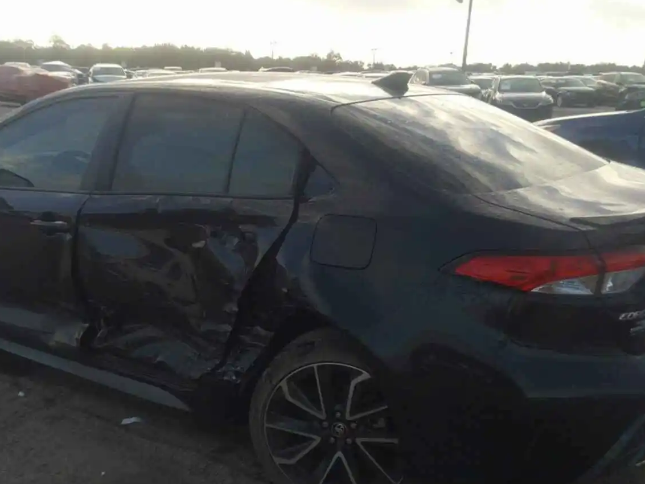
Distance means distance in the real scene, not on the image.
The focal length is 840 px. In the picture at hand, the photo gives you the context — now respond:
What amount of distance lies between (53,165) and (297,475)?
77.3 inches

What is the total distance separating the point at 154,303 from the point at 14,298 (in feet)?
3.28

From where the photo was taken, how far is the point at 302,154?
335cm

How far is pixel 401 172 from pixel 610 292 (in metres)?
0.85

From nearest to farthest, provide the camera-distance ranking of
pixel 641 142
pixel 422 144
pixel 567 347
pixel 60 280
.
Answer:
1. pixel 567 347
2. pixel 422 144
3. pixel 60 280
4. pixel 641 142

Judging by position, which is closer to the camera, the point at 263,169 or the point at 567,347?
the point at 567,347

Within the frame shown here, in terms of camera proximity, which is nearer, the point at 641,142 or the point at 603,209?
the point at 603,209

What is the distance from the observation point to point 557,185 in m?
3.36

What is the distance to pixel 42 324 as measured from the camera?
4072 millimetres

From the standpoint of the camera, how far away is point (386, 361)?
3.02 metres

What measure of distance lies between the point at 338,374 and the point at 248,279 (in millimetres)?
522

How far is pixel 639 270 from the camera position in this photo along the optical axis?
2.92 metres

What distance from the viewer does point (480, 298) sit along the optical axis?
9.39ft

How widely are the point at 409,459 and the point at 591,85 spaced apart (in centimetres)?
3930

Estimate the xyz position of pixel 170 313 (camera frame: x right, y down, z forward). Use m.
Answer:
(-0.66, 0.31, 3.61)

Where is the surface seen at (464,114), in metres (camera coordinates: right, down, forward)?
(0.66, -0.59, 3.93)

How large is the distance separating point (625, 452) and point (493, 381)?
20.6 inches

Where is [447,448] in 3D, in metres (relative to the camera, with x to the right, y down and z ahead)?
(0.44, 0.73, 2.99)

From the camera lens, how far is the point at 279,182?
3.37m

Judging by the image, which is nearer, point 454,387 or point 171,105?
point 454,387

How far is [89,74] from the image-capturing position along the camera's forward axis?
126 ft

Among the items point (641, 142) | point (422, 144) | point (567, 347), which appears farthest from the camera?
point (641, 142)

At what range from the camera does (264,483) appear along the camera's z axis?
3.50 metres
